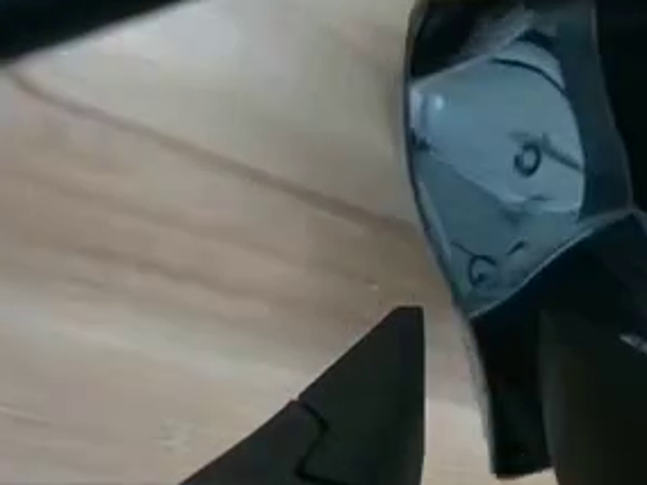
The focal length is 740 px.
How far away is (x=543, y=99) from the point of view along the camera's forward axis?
0.488 ft

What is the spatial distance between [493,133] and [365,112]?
2.8 cm

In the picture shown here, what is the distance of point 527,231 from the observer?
0.156m

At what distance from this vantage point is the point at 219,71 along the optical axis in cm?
12.5

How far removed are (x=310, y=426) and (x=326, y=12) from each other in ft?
0.275

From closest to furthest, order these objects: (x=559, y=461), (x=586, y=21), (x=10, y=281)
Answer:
(x=559, y=461) → (x=10, y=281) → (x=586, y=21)

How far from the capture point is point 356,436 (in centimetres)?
6.8

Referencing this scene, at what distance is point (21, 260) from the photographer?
0.120 metres

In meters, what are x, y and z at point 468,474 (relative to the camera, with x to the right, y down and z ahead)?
(0.034, 0.054, 0.172)

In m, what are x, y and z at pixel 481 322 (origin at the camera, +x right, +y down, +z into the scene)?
(0.034, 0.017, 0.156)

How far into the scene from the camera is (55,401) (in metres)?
0.128

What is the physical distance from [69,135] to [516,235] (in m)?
0.089

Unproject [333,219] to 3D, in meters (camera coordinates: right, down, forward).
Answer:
(0.002, -0.004, 0.141)

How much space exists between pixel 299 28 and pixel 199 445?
0.077 m

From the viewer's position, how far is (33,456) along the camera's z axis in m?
0.128

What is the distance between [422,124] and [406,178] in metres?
0.011

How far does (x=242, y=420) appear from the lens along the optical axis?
143 millimetres

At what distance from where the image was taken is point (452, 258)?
5.98 inches

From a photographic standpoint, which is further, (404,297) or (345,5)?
(404,297)

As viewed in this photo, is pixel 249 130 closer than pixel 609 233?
Yes

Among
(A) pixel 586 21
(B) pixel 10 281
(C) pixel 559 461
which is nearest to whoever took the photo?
(C) pixel 559 461

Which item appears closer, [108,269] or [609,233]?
[108,269]

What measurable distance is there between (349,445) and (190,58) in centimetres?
7.8
